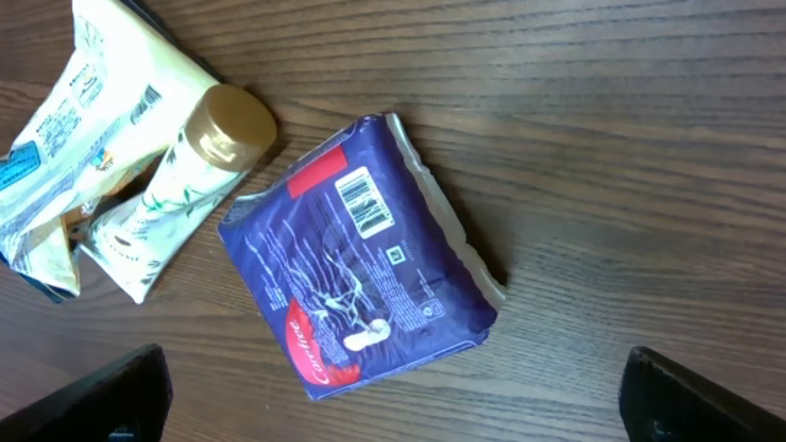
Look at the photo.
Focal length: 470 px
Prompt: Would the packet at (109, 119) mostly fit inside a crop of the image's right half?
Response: no

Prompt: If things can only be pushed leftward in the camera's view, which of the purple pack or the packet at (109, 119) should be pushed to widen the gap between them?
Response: the packet

